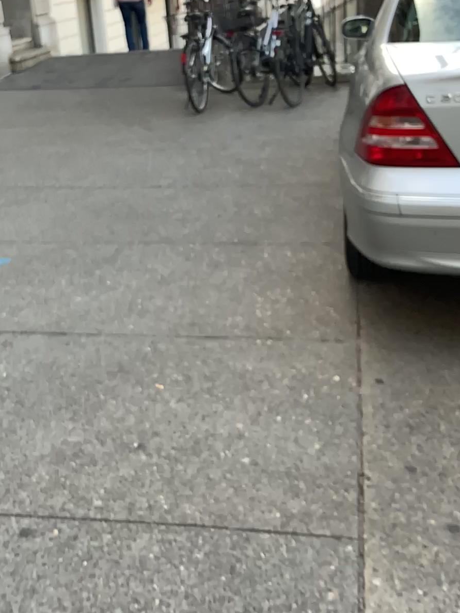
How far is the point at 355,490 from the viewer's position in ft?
7.67

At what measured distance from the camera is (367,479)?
7.82 ft

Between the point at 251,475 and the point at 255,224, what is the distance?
2.29 metres

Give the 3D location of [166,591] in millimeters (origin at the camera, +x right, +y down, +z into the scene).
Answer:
(-149, 661, 2005)

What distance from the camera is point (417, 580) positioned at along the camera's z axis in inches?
79.6

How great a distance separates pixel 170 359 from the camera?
3115mm

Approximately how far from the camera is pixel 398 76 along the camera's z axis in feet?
8.93

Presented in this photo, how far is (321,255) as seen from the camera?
4066 millimetres

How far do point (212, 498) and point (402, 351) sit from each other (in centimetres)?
108

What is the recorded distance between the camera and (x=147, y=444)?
2.58 metres

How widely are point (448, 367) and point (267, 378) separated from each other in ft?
2.09

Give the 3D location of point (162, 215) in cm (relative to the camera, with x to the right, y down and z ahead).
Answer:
(-38, -51, 471)

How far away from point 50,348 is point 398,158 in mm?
1490

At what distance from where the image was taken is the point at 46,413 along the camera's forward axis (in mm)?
2765

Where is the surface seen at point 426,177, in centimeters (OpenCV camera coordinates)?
(65, -43, 277)

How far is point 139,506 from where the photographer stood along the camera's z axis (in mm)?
2302
